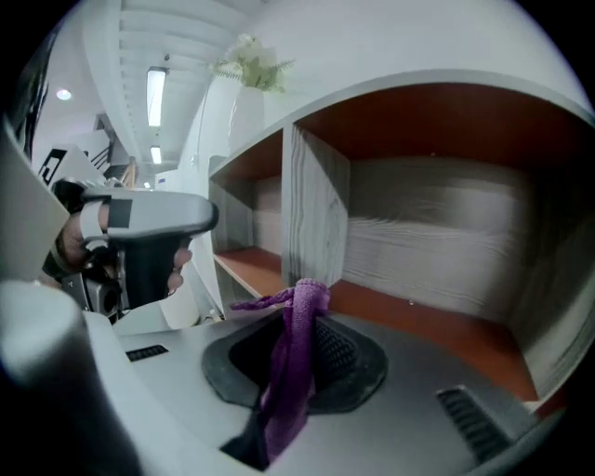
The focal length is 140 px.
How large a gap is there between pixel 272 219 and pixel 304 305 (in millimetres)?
285

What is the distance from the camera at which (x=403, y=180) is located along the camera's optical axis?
161 mm

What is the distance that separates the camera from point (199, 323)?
909 millimetres

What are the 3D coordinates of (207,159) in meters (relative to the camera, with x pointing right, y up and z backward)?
(-0.577, 0.501, -0.734)

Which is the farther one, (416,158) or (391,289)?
(391,289)

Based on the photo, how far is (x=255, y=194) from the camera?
1.295 ft

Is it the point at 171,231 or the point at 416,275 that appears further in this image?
the point at 416,275

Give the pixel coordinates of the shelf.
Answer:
(429, 324)

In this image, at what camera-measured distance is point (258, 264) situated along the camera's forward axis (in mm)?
297

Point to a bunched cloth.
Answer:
(289,376)

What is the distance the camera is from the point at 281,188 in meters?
0.321

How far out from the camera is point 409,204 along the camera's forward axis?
16.1cm

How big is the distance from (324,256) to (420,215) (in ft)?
0.472

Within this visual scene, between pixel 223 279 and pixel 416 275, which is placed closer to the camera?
pixel 416 275

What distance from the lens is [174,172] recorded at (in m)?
2.848

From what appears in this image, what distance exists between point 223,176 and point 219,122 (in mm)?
599

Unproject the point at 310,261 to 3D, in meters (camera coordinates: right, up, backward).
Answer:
(0.013, -0.028, -0.162)

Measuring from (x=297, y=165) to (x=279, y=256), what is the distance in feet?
0.857

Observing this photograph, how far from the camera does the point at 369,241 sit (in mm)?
210
